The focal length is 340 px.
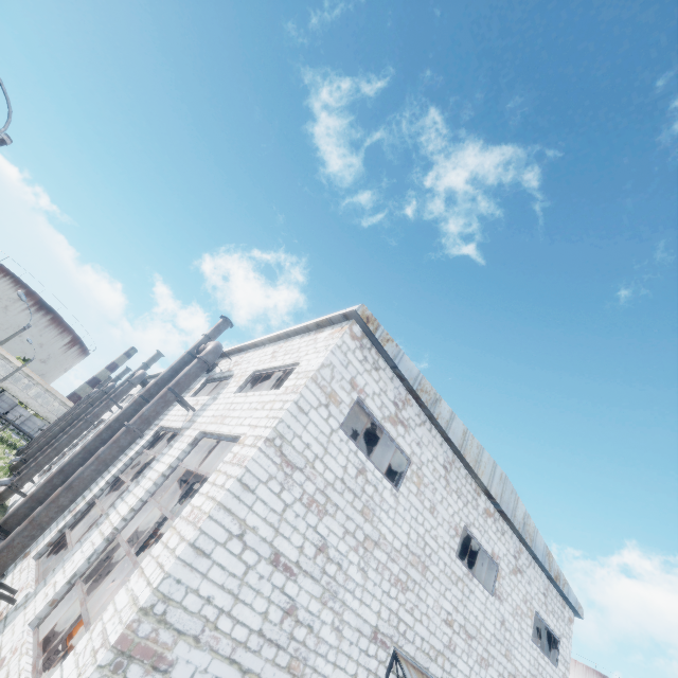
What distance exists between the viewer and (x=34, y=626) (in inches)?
290

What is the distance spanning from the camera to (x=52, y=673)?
9.24 m

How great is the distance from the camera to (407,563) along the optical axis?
9.44 m

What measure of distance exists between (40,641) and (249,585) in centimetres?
459

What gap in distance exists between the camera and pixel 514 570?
13148mm

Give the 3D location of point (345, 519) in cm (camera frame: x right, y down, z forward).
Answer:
(17, 442, 830)

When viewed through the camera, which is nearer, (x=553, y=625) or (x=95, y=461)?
(x=95, y=461)

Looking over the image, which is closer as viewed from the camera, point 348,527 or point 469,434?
point 348,527

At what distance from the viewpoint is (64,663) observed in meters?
5.48

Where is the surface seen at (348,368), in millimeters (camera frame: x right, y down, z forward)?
(243, 786, 9141)

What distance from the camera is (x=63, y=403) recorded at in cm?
4953

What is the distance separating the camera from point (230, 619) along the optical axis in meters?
6.25

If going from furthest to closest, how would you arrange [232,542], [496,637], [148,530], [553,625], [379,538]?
1. [553,625]
2. [496,637]
3. [148,530]
4. [379,538]
5. [232,542]

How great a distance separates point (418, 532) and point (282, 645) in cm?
472

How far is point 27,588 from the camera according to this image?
8.91 m

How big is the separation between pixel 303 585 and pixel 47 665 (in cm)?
844

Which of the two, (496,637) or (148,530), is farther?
(496,637)

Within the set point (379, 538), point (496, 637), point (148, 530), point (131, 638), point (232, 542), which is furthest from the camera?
point (496, 637)

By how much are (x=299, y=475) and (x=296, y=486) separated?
9.8 inches

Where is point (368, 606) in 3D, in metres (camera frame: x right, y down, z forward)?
(0.72, 6.57, 8.33)

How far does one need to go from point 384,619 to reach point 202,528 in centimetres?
567

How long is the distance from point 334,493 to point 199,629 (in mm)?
3523

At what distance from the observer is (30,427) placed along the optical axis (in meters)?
64.0
